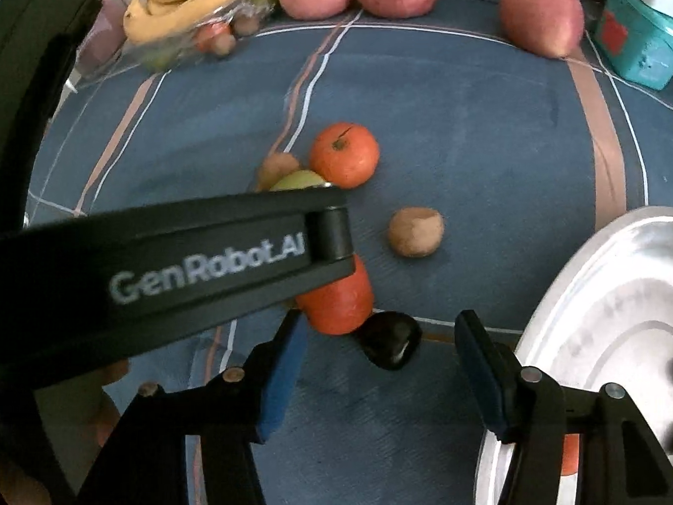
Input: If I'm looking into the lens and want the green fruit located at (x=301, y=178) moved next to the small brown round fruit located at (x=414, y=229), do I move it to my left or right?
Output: left
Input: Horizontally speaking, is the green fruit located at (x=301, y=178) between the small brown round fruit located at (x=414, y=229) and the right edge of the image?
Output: no
